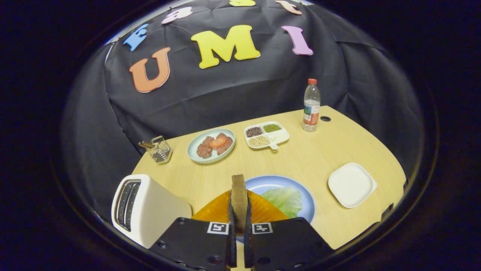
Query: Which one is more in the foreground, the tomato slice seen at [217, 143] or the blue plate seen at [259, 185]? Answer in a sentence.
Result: Pretty sure it's the blue plate.
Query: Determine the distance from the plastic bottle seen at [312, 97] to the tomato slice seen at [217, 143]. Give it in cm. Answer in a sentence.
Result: That's roughly 40.7 centimeters.
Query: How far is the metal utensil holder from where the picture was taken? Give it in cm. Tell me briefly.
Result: Roughly 41.4 centimeters from the viewpoint.
